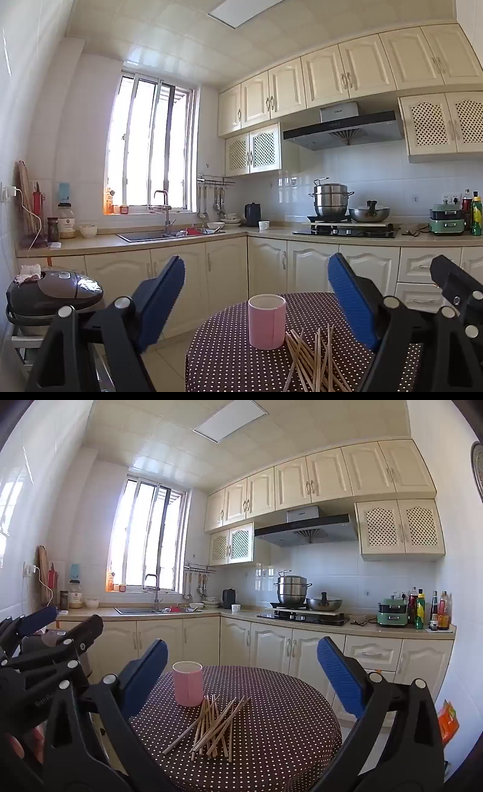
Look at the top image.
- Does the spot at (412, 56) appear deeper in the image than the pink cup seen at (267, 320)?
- Yes.
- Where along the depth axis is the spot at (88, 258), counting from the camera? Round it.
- 3 ft.
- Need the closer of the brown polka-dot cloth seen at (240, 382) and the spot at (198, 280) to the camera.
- The brown polka-dot cloth seen at (240, 382).
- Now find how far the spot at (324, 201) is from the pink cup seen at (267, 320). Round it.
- 4 ft.
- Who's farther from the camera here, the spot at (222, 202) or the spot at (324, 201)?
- The spot at (222, 202).
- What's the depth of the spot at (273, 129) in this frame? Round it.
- 7 ft.
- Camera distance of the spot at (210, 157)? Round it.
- 8 ft.
